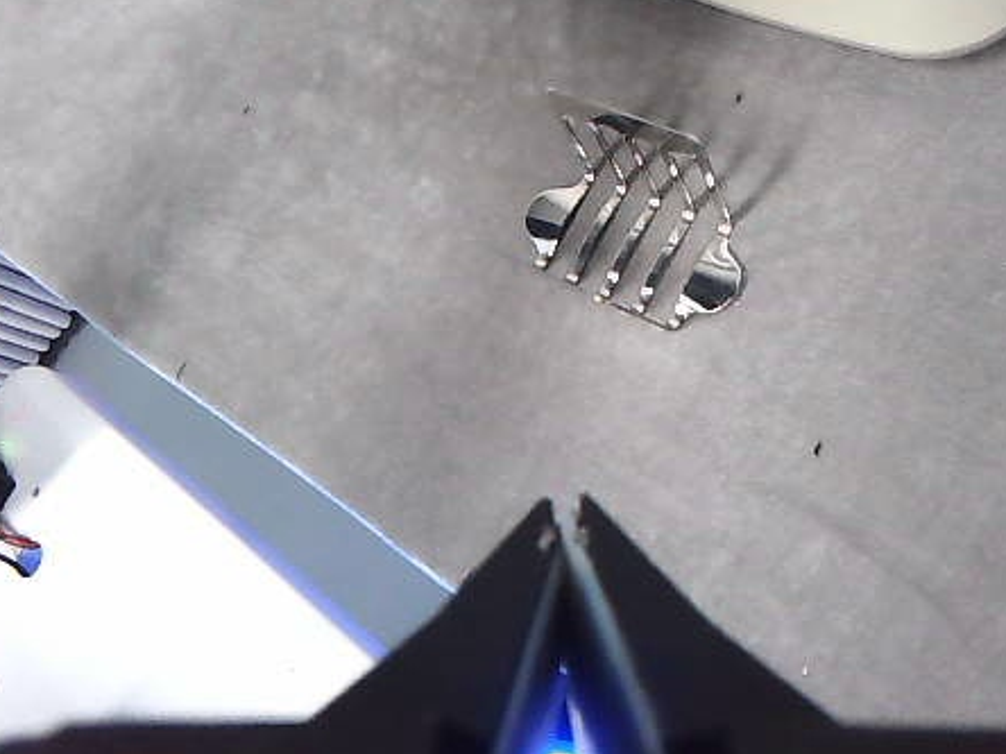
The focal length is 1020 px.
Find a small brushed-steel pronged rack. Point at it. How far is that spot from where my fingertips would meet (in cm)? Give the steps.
Where the fingertips would meet: at (574, 572), depth ≈ 12.3 cm
Small brushed-steel pronged rack: at (646, 170), depth ≈ 47.6 cm
Forward = object depth - fingertip depth = 47.6 - 12.3 = 35.3 cm
Right of the fingertips ≈ 3.7 cm
Down from the fingertips ≈ -10.3 cm
Total distance = sqrt(forward^2 + right^2 + down^2) = sqrt(35.3^2 + 3.7^2 + (-10.3)^2) = 37.0 cm
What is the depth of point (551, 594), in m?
0.106
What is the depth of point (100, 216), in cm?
63.1
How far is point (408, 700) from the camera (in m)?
0.081
